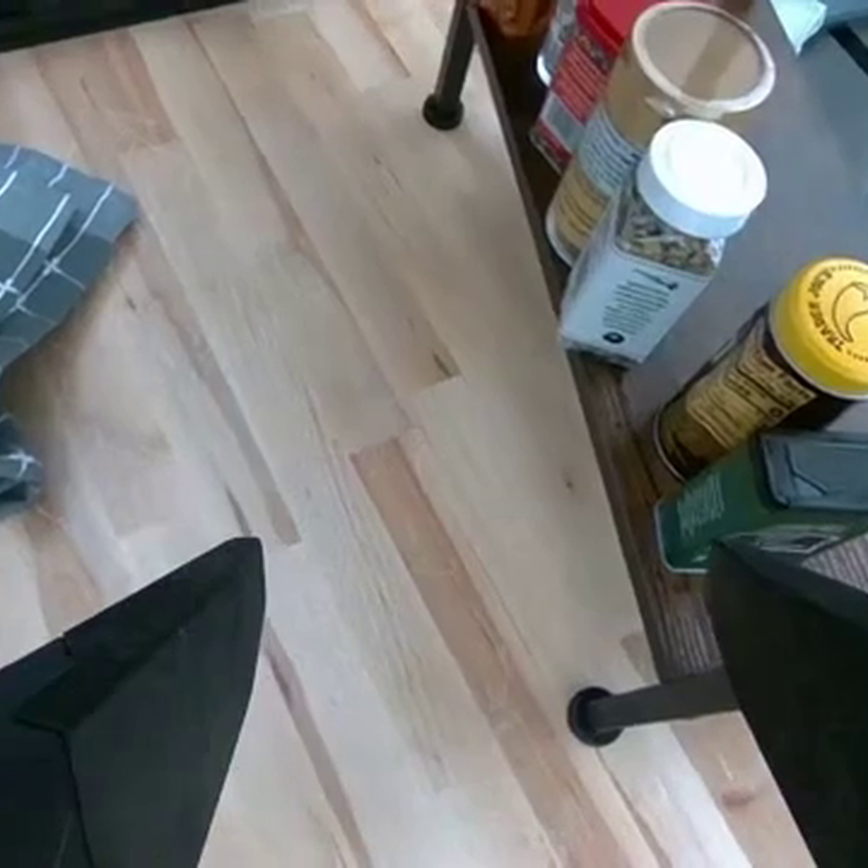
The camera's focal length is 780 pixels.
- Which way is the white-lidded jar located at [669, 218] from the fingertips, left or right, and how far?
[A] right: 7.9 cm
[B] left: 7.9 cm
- A
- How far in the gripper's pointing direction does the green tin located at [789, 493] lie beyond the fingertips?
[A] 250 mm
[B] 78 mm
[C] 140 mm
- C
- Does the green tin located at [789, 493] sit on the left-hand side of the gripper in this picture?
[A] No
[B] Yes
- A
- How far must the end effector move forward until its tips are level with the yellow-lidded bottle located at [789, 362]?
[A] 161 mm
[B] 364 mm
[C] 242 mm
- A
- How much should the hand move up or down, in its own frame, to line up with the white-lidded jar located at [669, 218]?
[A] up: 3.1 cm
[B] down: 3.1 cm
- A
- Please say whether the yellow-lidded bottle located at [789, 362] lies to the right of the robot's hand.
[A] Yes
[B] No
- A
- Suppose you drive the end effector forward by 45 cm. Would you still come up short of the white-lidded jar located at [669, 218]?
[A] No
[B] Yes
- A
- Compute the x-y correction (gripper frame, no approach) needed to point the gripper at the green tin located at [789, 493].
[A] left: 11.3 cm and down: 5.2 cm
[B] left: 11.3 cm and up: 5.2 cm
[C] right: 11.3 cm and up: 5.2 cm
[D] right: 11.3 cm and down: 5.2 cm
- D
